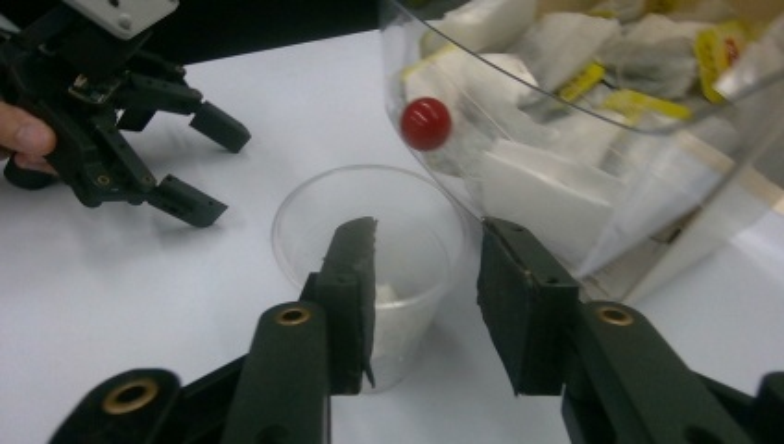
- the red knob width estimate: 16 mm.
